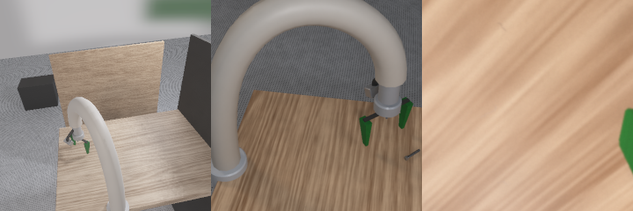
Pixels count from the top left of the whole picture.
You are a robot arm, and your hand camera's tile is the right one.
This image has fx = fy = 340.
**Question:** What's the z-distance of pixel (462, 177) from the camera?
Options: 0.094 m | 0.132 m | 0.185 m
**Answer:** 0.132 m

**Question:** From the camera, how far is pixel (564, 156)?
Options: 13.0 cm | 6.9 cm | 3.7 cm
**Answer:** 13.0 cm

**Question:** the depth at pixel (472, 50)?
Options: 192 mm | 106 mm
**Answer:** 106 mm

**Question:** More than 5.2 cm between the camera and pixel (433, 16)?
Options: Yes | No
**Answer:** Yes

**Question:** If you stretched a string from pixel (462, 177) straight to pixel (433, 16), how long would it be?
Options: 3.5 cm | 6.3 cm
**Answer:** 6.3 cm

